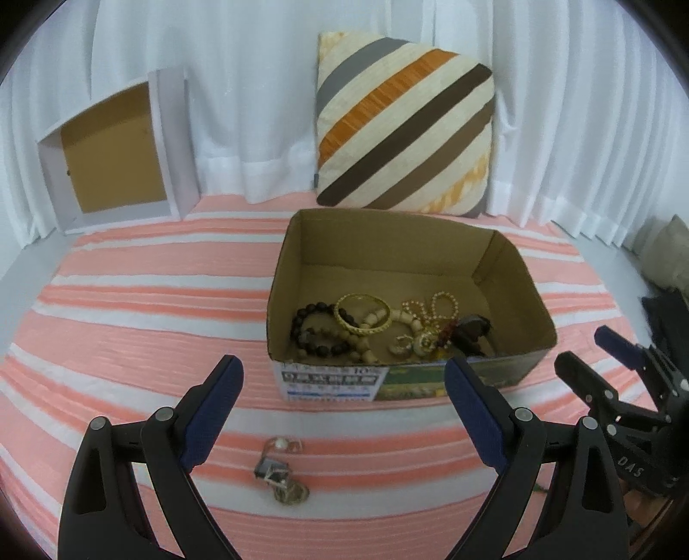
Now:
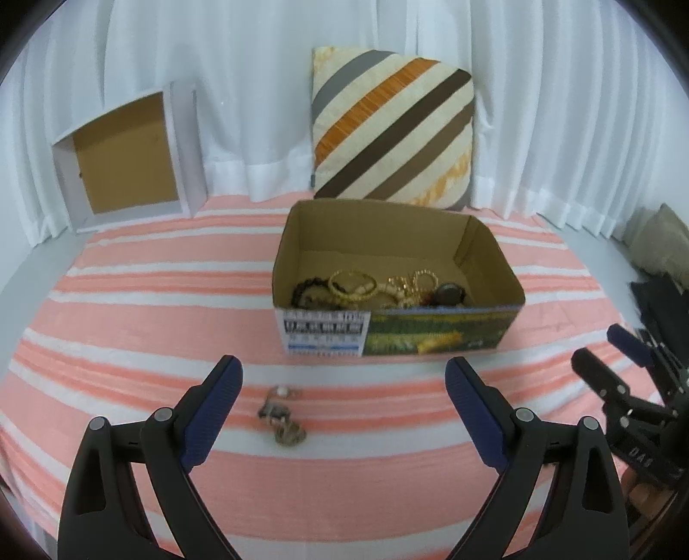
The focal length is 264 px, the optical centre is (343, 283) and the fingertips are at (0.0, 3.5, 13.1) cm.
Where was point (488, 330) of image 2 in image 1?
[514, 371]
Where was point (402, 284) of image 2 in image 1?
[418, 311]
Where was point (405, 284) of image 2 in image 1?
[422, 310]
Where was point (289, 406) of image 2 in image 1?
[289, 461]
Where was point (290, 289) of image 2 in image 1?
[289, 316]
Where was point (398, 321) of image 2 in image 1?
[419, 372]
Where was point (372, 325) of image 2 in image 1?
[388, 377]
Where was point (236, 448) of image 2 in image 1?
[232, 505]
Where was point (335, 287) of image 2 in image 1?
[342, 316]
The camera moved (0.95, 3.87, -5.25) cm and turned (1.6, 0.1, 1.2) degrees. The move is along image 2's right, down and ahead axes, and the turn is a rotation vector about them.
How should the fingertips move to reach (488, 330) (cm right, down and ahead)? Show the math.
In image 1: (514, 371)
Lens distortion: too large to triangulate
Estimated depth ≈ 26.9 cm
Right of the camera ≈ 16.8 cm
Down from the camera ≈ 5.4 cm
From the fingertips = (right, down, depth) - fingertips = (16.8, 5.4, 26.9) - (0.0, 3.5, 13.1) = (16.8, 1.9, 13.8) cm
Is that point where the fingertips would close? no
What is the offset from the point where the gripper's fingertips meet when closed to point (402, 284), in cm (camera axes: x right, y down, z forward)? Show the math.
In image 1: (418, 311)
Lens distortion: small
With the camera's turn undone = (418, 311) rotated by (-1.6, -0.1, -1.2) degrees = (418, 317)
Shift in y = 317 - 284 = 33 px
Pixels from centre = 317 - 283 = 34 px
Depth = (focal length × move down - pixels from centre × move ahead) / shift = (264 × 3.87 - 34 × (-5.25)) / 33 = (1021.68 - (-178.5)) / 33 = 1200.18 / 33 = 36.4 cm
Right of the camera ≈ 8.3 cm
Down from the camera ≈ 0.2 cm
From the fingertips = (right, down, depth) - fingertips = (8.3, 0.2, 36.4) - (0.0, 3.5, 13.1) = (8.3, -3.3, 23.3) cm
Is that point where the fingertips would close? no
